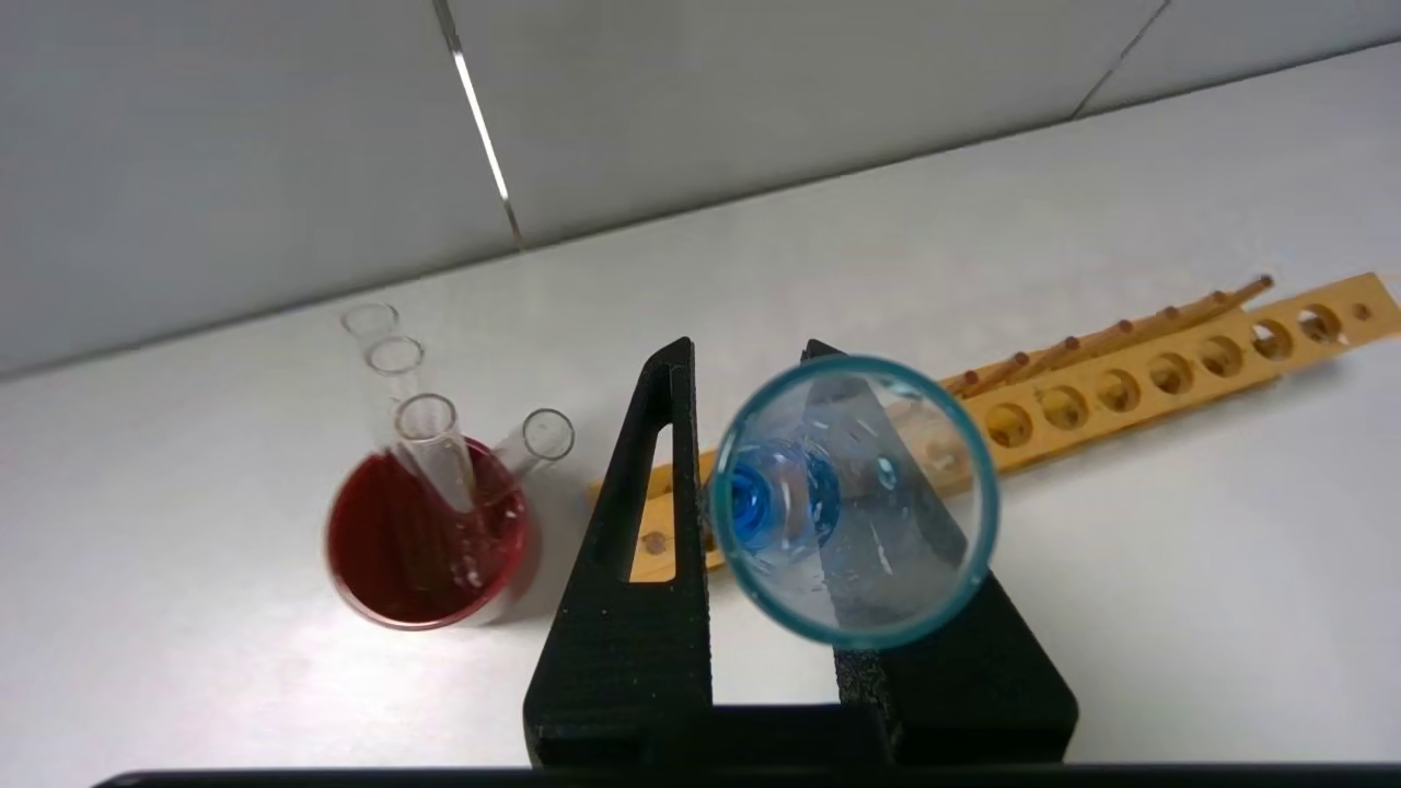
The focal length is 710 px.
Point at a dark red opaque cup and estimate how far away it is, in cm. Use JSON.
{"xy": [386, 554], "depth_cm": 32.0}
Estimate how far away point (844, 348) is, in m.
0.425
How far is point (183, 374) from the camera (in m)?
0.403
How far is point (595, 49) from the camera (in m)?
0.311
